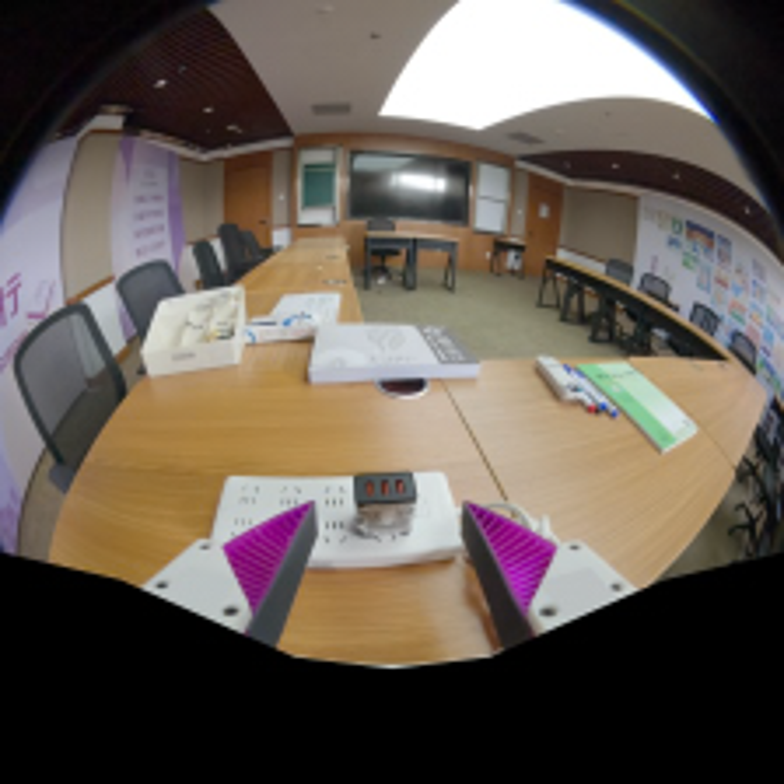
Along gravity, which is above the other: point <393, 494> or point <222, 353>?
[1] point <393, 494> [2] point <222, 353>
1
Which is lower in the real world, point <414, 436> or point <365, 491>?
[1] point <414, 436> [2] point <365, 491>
1
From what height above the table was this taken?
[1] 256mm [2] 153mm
1
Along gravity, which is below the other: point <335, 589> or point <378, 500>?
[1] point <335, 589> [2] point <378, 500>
1
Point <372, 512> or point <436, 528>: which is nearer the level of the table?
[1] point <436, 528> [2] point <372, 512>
1
